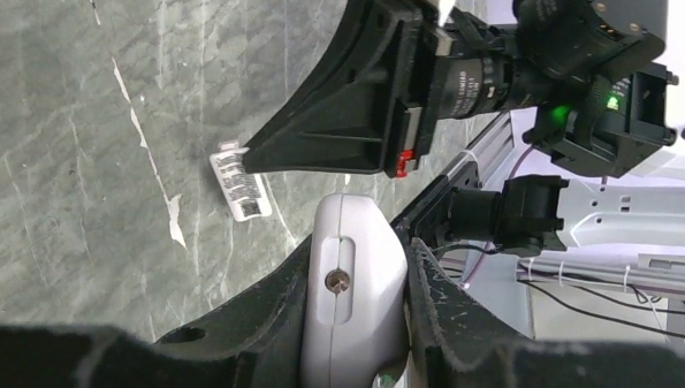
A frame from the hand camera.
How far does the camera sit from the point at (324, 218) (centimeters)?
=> 11.4 centimeters.
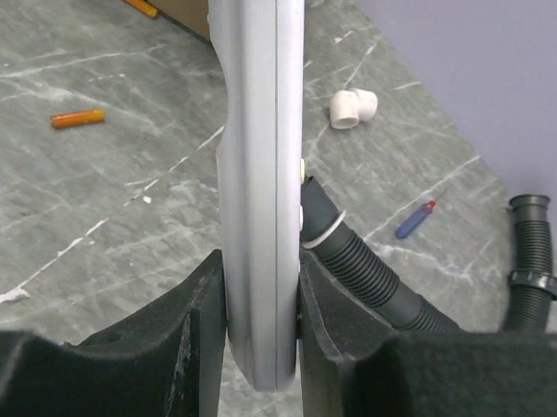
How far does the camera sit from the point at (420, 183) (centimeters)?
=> 56.8 centimeters.
